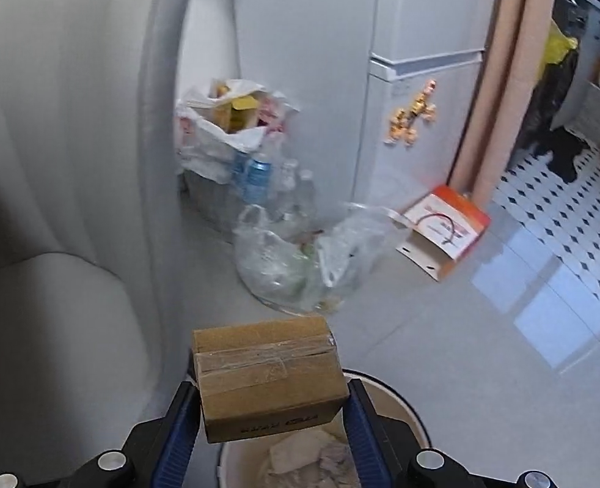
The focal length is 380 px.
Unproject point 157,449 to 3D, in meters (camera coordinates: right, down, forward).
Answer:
(-0.033, 0.048, 0.074)

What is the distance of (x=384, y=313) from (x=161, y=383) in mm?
697

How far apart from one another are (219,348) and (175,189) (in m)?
0.191

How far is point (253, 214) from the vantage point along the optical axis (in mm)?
842

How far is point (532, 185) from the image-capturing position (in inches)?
56.91

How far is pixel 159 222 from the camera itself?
270 millimetres

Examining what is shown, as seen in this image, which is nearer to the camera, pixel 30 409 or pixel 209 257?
pixel 30 409

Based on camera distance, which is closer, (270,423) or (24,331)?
(270,423)

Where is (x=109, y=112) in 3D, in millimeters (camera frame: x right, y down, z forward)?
(-127, -95, 225)

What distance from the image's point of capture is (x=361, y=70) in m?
0.724

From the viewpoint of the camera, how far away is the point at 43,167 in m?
0.413

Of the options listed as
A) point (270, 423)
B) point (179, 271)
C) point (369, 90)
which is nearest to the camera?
point (270, 423)

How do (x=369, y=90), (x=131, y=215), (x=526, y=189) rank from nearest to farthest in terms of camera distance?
(x=131, y=215), (x=369, y=90), (x=526, y=189)

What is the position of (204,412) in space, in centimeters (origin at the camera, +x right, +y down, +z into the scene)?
(-2.7, 4.8, 9.7)

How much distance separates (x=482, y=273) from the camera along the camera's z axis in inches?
42.80

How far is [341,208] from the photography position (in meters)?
0.974

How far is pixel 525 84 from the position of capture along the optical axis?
82.3 cm

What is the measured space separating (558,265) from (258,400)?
4.628 feet

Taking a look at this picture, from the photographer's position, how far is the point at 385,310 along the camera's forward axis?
977 mm

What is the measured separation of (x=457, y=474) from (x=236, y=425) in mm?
66

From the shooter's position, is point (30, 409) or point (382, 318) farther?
point (382, 318)

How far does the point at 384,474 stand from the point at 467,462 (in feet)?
2.823

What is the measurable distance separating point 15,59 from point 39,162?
0.501ft
